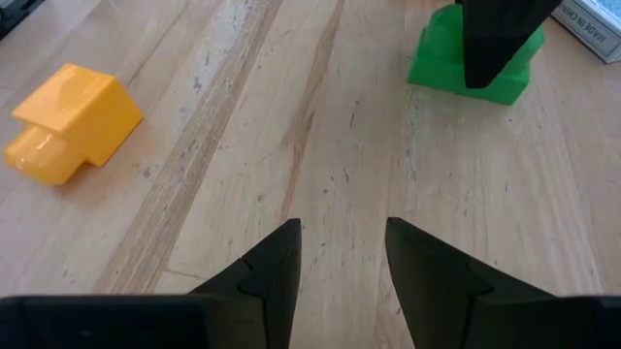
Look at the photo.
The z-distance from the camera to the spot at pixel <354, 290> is 13.3 centimetres.
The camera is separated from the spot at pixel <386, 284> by 13.5 centimetres.
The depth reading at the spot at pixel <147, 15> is 23.4 centimetres.
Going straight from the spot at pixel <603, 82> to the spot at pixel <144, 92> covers 28.5 centimetres.
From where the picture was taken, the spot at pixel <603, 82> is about 19.5 centimetres away.
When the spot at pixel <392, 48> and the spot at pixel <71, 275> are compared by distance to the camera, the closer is the spot at pixel <71, 275>.
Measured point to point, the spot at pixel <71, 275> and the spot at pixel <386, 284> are 13.8 centimetres apart.
